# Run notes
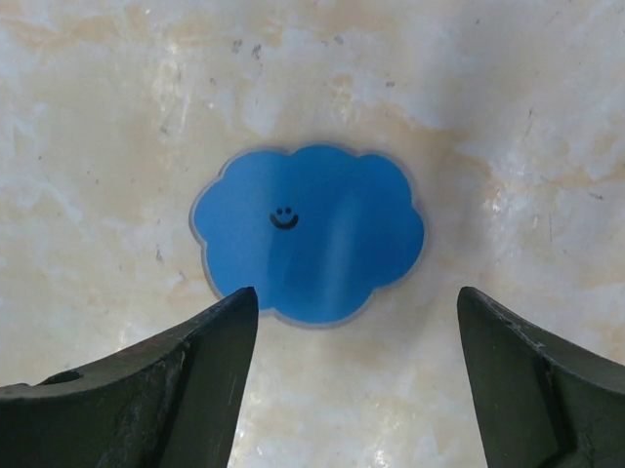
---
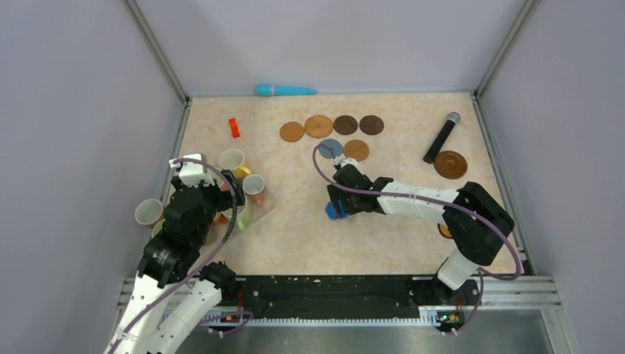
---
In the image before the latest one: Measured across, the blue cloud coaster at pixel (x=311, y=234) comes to 8.6cm.
